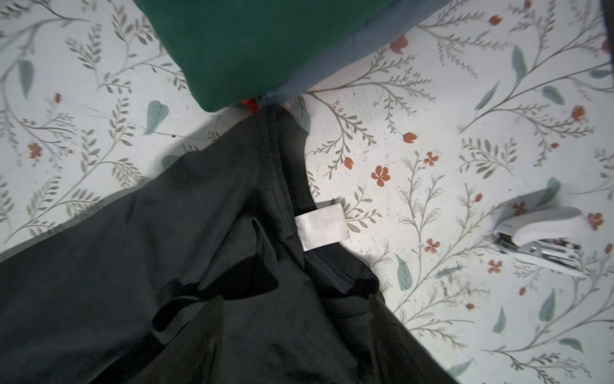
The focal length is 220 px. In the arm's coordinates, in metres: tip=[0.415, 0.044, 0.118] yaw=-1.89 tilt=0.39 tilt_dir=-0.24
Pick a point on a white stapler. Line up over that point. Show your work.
White stapler: at (529, 235)
Going straight down, the gripper lands at: (297, 240)
Offset right in the image: about 0.189 m
Offset up in the image: about 0.008 m
Image right, in the arm's axes = (cos(yaw), sin(yaw)) = (cos(-1.89), sin(-1.89)) = (-0.314, -0.949)
Image up, in the arm's axes = (-sin(yaw), cos(yaw)) = (0.949, -0.314)
Move = offset right * image right + offset up * image up = 0.189 * (-0.314, -0.949) + 0.008 * (0.949, -0.314) = (-0.052, -0.182) m
New position = tip + move = (0.415, 0.044) + (-0.052, -0.182) = (0.363, -0.138) m
Length of the move = sqrt((-0.052)^2 + (-0.182)^2) = 0.189 m
Lined up to begin with (within 0.02 m)? 0.189 >= 0.02, so no
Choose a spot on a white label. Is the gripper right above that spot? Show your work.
White label: at (320, 224)
Going straight down, the gripper lands at: (297, 240)
Offset right in the image: about 0.020 m
Offset up in the image: about 0.012 m
Image right, in the arm's axes = (cos(yaw), sin(yaw)) = (cos(-1.89), sin(-1.89)) = (-0.314, -0.949)
Image up, in the arm's axes = (-sin(yaw), cos(yaw)) = (0.949, -0.314)
Move = offset right * image right + offset up * image up = 0.020 * (-0.314, -0.949) + 0.012 * (0.949, -0.314) = (0.005, -0.023) m
New position = tip + move = (0.415, 0.044) + (0.005, -0.023) = (0.420, 0.021) m
Length of the move = sqrt(0.005^2 + (-0.023)^2) = 0.024 m
Lined up (within 0.02 m)? 0.024 >= 0.02, so no
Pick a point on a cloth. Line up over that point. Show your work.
Cloth: at (237, 44)
Going straight down, the gripper lands at: (297, 240)
Offset right in the image: about -0.031 m
Offset up in the image: about 0.118 m
Image right, in the arm's axes = (cos(yaw), sin(yaw)) = (cos(-1.89), sin(-1.89)) = (-0.314, -0.949)
Image up, in the arm's axes = (-sin(yaw), cos(yaw)) = (0.949, -0.314)
Move = offset right * image right + offset up * image up = -0.031 * (-0.314, -0.949) + 0.118 * (0.949, -0.314) = (0.122, -0.008) m
New position = tip + move = (0.415, 0.044) + (0.122, -0.008) = (0.537, 0.036) m
Length of the move = sqrt(0.122^2 + (-0.008)^2) = 0.122 m
Lined up to begin with (within 0.02 m)? 0.122 >= 0.02, so no
